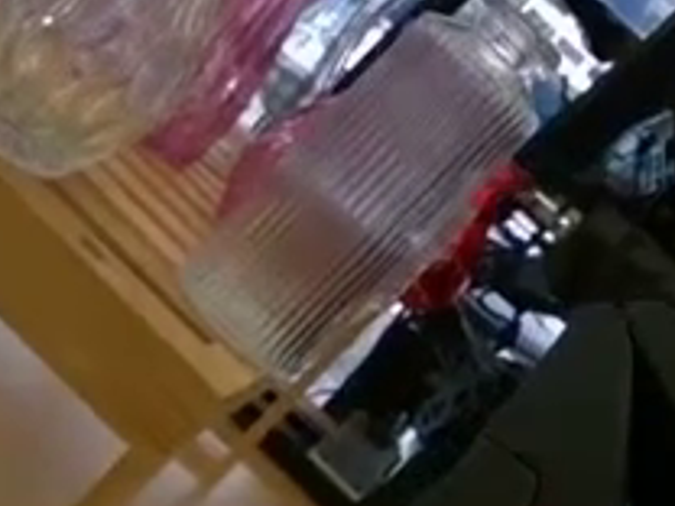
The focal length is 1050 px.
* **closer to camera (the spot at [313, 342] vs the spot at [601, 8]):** spot at [313, 342]
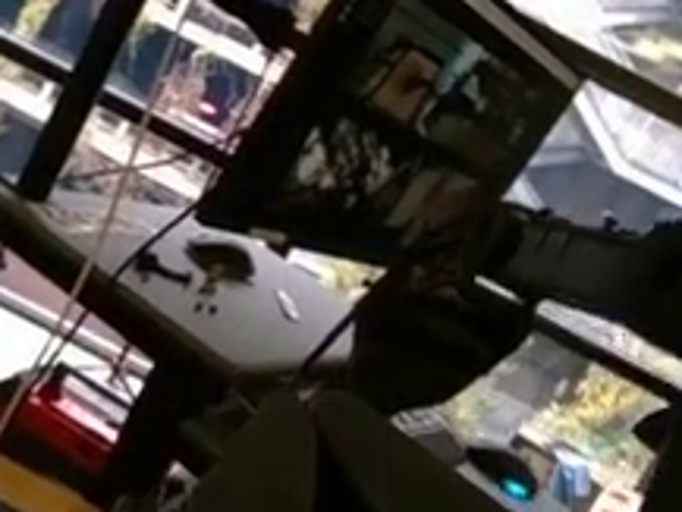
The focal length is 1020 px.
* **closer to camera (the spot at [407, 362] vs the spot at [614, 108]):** spot at [407, 362]
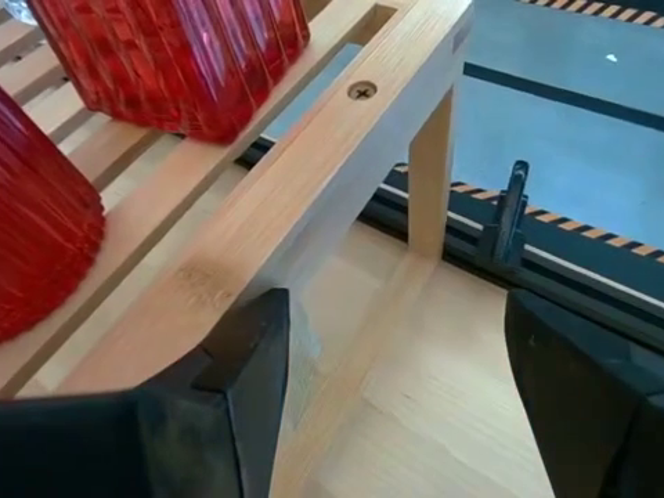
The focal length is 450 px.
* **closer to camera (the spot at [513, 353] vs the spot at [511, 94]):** spot at [513, 353]
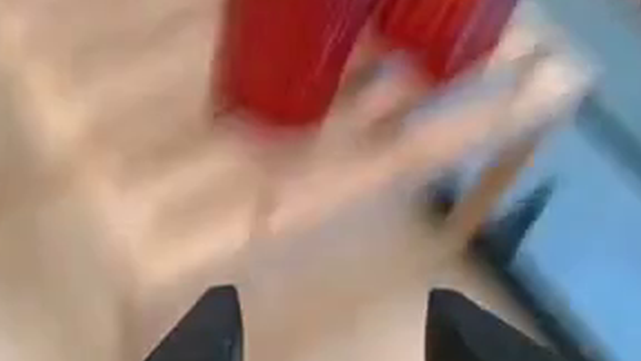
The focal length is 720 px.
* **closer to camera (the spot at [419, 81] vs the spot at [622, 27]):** spot at [419, 81]
